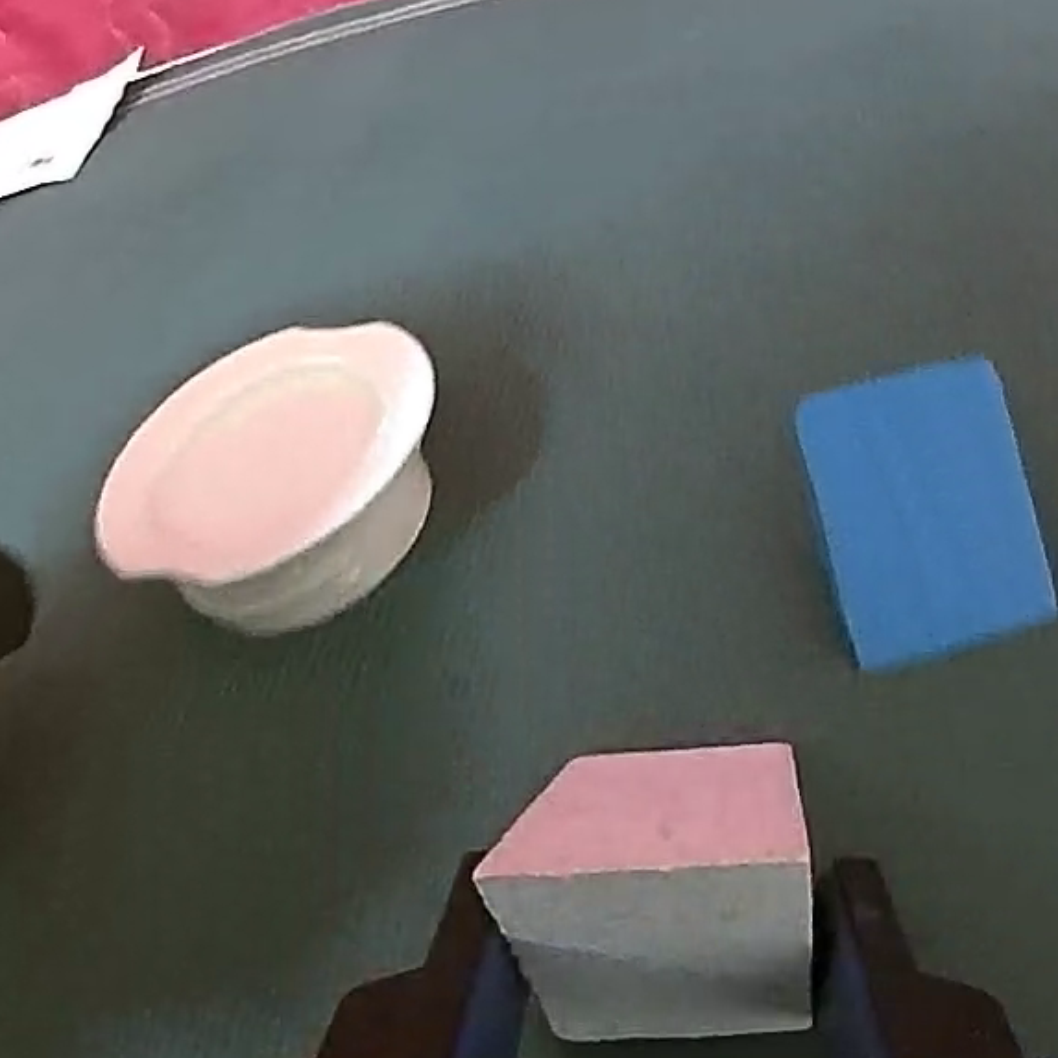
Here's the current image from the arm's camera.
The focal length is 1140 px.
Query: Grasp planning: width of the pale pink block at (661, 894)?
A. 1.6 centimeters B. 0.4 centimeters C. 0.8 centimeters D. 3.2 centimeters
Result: D
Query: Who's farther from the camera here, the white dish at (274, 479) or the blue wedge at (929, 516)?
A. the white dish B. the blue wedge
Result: A
